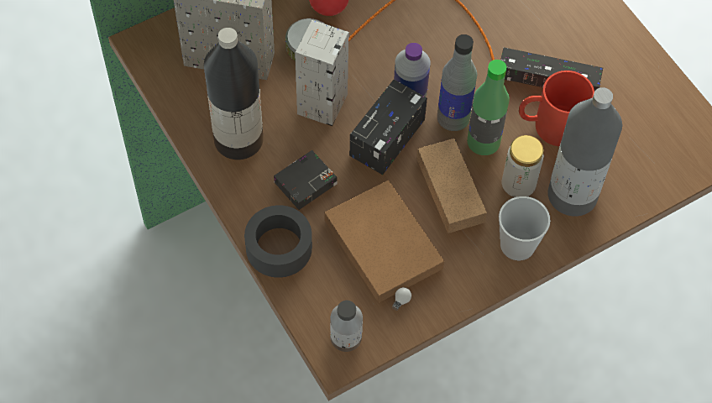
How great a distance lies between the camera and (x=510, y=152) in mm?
2344

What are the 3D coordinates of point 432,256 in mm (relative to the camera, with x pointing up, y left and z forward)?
(-92, -129, 2345)

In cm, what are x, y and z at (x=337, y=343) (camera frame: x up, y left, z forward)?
(-23.1, 2.9, 227.0)

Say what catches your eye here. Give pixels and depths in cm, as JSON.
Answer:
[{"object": "box", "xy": [384, 241], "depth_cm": 235.7}]

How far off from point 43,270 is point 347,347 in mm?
1173

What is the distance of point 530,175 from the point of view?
236.6 centimetres

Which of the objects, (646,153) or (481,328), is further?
(481,328)

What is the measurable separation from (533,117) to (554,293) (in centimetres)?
81.6

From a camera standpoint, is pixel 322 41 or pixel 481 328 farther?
pixel 481 328

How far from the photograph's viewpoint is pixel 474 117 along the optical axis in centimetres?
239.6

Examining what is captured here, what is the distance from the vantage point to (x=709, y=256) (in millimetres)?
3256

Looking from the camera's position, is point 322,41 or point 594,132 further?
point 322,41

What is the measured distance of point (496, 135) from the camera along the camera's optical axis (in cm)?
242.8

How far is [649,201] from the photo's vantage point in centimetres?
243.8

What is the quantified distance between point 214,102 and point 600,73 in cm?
71.0

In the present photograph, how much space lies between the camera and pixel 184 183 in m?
3.185

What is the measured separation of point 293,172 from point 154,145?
0.658 meters

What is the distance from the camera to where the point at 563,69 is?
252.7 centimetres
